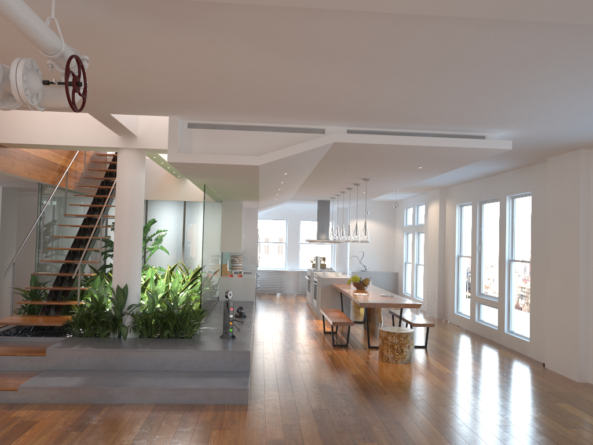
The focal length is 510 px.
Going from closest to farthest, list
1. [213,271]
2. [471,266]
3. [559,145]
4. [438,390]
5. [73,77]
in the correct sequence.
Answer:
1. [73,77]
2. [438,390]
3. [559,145]
4. [213,271]
5. [471,266]

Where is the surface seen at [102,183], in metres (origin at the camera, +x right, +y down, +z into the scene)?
(-3.29, -0.66, 8.74)

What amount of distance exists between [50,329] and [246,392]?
9.61 feet

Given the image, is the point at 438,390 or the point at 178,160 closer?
the point at 178,160

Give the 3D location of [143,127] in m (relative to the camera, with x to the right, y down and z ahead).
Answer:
(-1.80, -1.11, 6.02)

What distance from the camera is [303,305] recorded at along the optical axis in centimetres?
1219

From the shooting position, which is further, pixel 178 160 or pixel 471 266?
pixel 471 266

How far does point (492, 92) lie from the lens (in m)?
3.87

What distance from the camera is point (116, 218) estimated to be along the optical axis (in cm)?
604

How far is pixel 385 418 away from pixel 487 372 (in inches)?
90.7

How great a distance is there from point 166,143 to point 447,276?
669 centimetres

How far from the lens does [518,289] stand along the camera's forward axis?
775cm

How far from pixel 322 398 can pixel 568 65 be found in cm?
359

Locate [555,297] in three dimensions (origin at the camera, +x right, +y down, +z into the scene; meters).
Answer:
(3.24, 0.94, 6.43)

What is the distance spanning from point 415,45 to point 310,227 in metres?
12.2

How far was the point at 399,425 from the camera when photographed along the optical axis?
4371 millimetres

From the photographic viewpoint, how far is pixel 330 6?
2.35m

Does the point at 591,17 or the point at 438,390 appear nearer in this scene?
the point at 591,17

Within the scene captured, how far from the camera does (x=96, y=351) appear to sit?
17.4ft

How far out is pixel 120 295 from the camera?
5824 mm

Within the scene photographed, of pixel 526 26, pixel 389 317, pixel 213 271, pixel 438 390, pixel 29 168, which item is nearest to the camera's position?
pixel 526 26

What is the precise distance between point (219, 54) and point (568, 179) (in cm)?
486

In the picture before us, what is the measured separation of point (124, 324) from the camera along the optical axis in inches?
233
